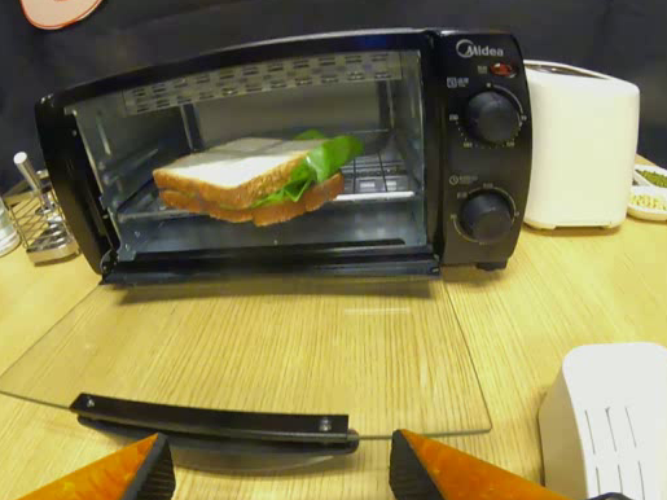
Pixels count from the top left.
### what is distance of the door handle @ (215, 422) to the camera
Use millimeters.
150 millimetres

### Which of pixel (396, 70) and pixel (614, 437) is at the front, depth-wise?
pixel (614, 437)

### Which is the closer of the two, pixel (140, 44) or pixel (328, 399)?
pixel (328, 399)

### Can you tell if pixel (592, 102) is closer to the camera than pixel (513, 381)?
no

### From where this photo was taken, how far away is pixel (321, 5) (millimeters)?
561 millimetres

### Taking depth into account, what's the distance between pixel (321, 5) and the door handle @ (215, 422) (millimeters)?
661 millimetres

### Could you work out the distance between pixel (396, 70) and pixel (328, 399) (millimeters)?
218 millimetres

